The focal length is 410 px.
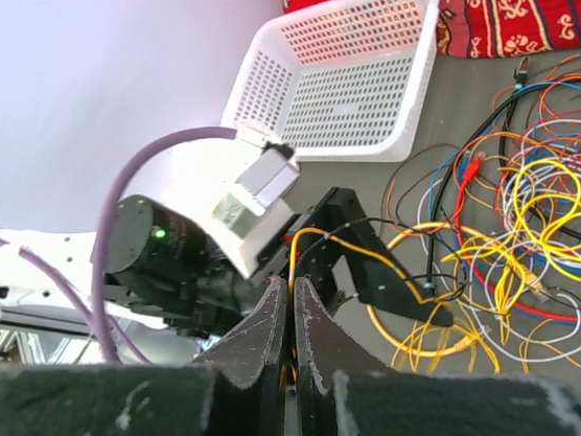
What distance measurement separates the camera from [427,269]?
504 mm

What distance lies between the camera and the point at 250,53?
73.8 centimetres

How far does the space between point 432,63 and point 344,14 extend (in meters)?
0.165

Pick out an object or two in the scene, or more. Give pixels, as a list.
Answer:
- white perforated plastic basket [334,143]
- yellow-orange wire [314,230]

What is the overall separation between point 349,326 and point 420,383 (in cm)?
53.8

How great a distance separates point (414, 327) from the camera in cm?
48.9

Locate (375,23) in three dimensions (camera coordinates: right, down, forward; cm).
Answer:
(13.2, -30.0, 63.3)

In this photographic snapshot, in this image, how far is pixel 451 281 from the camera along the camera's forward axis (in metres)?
0.485

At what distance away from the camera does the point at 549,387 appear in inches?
1.28

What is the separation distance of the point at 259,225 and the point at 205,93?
2.026 feet

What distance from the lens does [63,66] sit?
0.644m

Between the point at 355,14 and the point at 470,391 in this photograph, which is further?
the point at 355,14

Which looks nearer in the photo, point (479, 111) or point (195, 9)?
point (479, 111)

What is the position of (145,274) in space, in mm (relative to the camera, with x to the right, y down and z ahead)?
(-96, 38, 273)

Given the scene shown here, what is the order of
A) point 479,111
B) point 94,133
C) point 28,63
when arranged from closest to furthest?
point 479,111, point 28,63, point 94,133

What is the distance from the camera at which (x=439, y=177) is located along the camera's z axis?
543 millimetres

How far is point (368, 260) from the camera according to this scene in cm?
29.7

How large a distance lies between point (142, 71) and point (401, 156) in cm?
46.7
